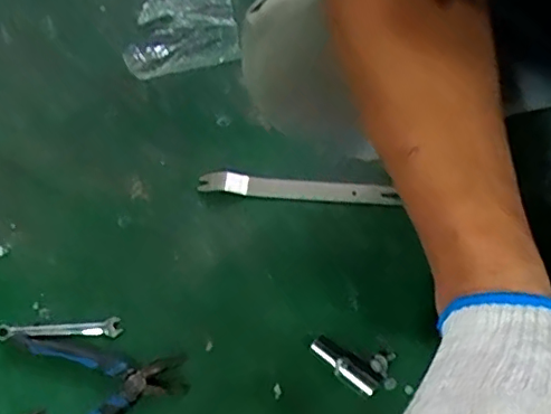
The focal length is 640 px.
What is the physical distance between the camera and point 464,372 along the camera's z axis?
0.818ft

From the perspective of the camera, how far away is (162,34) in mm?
777

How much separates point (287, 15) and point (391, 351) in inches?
15.83

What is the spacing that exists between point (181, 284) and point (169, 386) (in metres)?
0.11

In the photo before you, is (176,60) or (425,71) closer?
(425,71)

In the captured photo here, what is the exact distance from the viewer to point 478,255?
270 millimetres

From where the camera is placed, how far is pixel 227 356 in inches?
27.16

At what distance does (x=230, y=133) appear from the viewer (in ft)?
2.53

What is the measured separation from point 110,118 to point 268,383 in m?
0.37

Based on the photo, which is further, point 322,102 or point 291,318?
point 291,318

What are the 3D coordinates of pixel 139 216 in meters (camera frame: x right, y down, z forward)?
(-0.157, 0.011, 0.734)

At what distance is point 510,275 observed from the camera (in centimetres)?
26.4

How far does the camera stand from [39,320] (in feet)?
2.31

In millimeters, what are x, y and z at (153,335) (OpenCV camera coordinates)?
(-132, 138, 689)

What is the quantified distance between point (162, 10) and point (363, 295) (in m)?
0.42

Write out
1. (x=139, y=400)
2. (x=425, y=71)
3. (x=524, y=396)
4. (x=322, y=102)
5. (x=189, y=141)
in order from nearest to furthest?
(x=524, y=396), (x=425, y=71), (x=322, y=102), (x=139, y=400), (x=189, y=141)

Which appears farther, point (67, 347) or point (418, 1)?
point (67, 347)

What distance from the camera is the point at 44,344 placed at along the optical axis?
68.6 centimetres

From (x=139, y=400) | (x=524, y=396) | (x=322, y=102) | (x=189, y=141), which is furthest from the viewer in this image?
(x=189, y=141)

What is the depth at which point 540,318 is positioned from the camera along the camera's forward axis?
0.833 feet

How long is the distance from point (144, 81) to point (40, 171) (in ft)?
0.55

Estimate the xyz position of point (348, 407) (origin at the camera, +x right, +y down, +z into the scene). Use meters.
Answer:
(0.076, 0.208, 0.658)

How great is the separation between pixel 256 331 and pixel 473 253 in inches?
17.88
